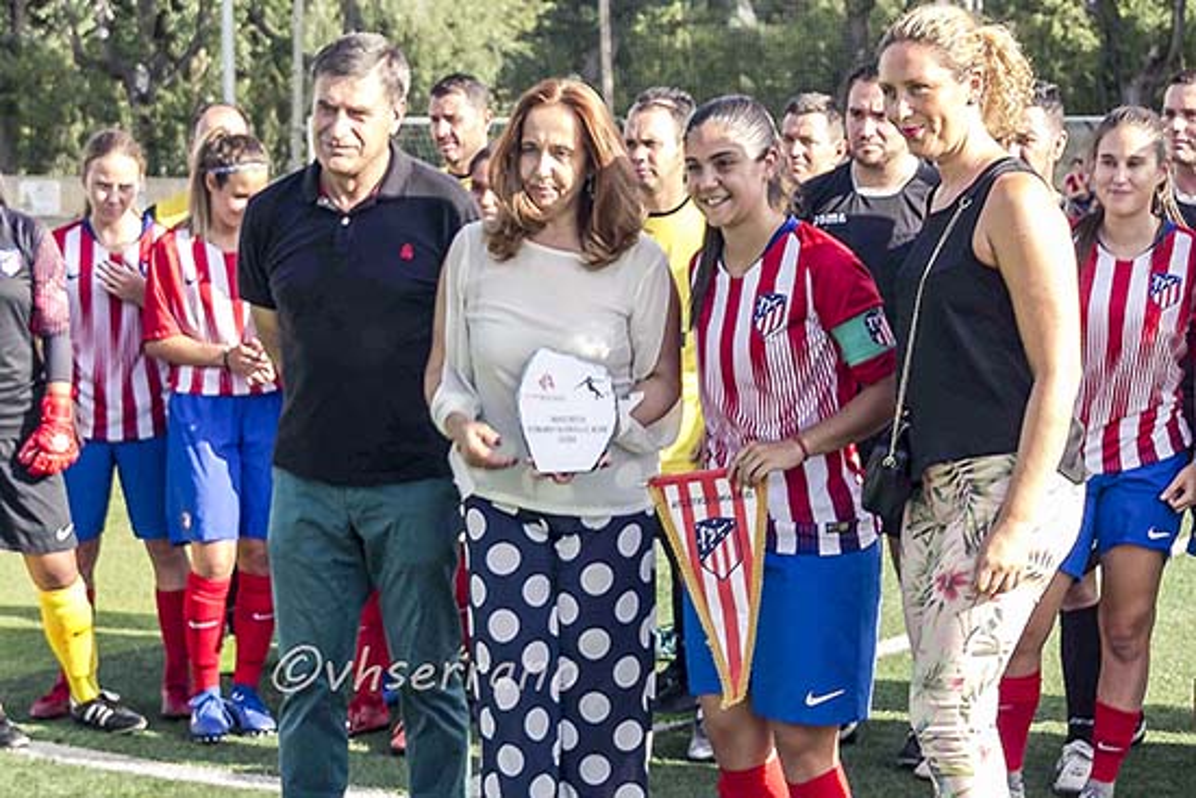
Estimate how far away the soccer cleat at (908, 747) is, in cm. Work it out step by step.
Opposite edges: (914, 732), (898, 766)
True span ~ 11.8 cm
Apparent span = sqrt((914 - 898)**2 + (766 - 732)**2) = 38 px
Focal length ~ 1840 px
Depth = focal length * true span / apparent span = 1840 * 11.8 / 38 = 571.4 cm
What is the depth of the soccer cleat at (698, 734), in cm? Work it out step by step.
Opposite edges: (697, 708), (707, 762)
True span ~ 17.6 cm
Apparent span = sqrt((707 - 697)**2 + (762 - 708)**2) = 55 px
Depth = focal length * true span / apparent span = 1840 * 17.6 / 55 = 588.8 cm
